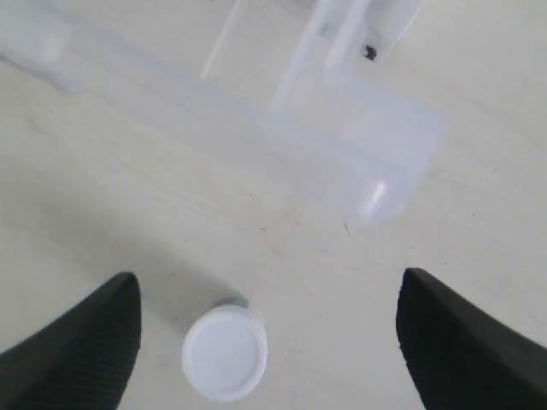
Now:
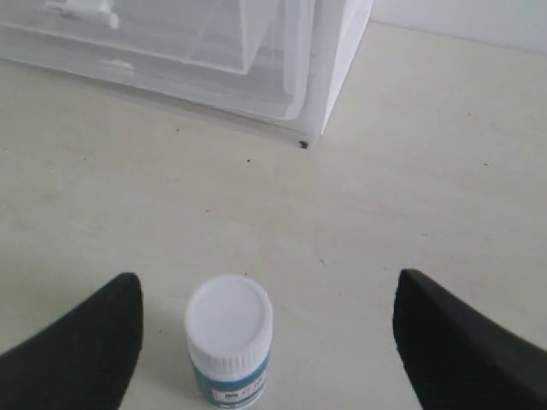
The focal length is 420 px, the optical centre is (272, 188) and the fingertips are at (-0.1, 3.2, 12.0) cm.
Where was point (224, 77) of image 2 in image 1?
out of view
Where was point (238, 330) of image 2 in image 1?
[231, 375]
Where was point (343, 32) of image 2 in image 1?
out of view
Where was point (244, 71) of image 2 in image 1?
out of view
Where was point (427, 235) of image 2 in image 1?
[472, 216]
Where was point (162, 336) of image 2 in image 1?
[175, 279]
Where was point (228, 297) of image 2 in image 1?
[225, 338]
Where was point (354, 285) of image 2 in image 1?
[372, 262]
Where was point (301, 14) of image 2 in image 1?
out of view
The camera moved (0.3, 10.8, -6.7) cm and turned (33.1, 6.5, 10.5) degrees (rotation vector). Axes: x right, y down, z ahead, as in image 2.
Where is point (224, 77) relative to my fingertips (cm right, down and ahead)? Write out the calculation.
In image 1: out of view, so can't triangulate
Estimated depth: about 35.0 cm
Right of the camera = (x - centre x) * depth / focal length = (224 - 272) * 35.0 / 420 = -4.0 cm
Down from the camera = (y - centre y) * depth / focal length = (77 - 188) * 35.0 / 420 = -9.2 cm
Offset = (right, down, depth) - fingertips = (-4.0, -9.2, 35.0) - (-0.1, 3.2, 12.0) = (-3.9, -12.4, 23.0) cm
Between the fingers? no
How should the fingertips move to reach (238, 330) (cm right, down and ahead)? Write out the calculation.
In image 1: (231, 375)
Lens distortion: small
With the camera's turn undone = (231, 375) rotated by (-33.1, -6.5, -10.5) degrees = (229, 863)
Disparity in y = 863 - 330 = 533 px
Pixels from centre = 863 - 188 = 675 px
Depth = (focal length * move down - pixels from centre * move ahead) / disparity = (420 * 10.8 - 675 * (-6.7)) / 533 = (4536 - (-4522.5)) / 533 = 9058.5 / 533 = 17.0 cm
Right of the camera = (x - centre x) * depth / focal length = (238 - 272) * 17.0 / 420 = -1.4 cm
Down from the camera = (y - centre y) * depth / focal length = (330 - 188) * 17.0 / 420 = 5.7 cm
Offset = (right, down, depth) - fingertips = (-1.4, 5.7, 17.0) - (-0.1, 3.2, 12.0) = (-1.3, 2.5, 5.0) cm
Between the fingers? no
